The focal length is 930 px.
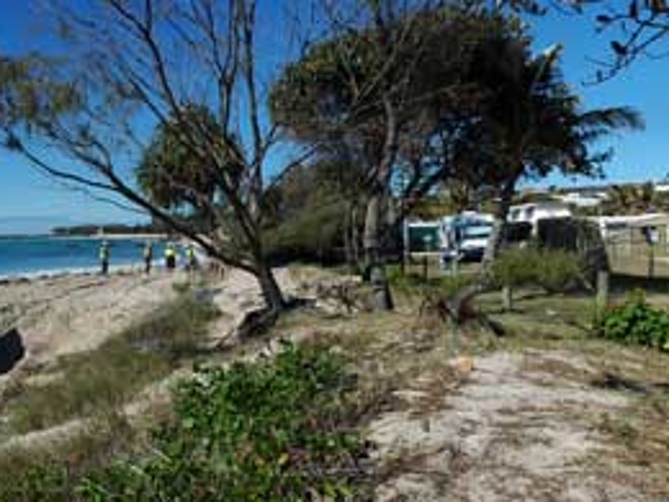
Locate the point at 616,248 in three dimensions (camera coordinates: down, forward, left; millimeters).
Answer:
(-107, 37848, -11819)

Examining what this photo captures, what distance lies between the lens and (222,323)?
46.1ft

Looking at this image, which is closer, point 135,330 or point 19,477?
point 19,477

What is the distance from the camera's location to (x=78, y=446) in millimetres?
6055

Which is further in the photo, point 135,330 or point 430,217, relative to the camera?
point 430,217

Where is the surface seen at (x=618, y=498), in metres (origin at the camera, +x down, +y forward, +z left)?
(1.00, 3.62, -1.14)

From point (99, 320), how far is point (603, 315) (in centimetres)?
1143

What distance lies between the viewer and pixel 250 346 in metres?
9.91

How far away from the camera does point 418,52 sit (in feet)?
38.6

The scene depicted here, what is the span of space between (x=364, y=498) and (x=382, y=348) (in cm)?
395

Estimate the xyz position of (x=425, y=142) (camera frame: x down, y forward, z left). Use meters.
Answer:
(-2.03, 17.41, -1.73)

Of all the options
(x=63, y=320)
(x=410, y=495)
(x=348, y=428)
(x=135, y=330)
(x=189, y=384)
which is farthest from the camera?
(x=63, y=320)

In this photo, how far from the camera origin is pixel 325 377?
19.2ft

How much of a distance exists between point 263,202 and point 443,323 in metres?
4.55

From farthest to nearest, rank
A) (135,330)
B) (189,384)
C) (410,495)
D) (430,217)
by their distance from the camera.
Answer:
(430,217)
(135,330)
(189,384)
(410,495)

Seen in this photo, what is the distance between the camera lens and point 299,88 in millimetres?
13265

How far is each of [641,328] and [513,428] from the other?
4.49 m

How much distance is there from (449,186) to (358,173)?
34.4 ft

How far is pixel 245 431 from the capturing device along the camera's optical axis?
4.58 meters

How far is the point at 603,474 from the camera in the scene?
12.8 ft

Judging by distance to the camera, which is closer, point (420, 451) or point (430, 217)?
point (420, 451)

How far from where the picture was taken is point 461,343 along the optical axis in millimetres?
7736

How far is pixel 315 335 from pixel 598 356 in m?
2.90
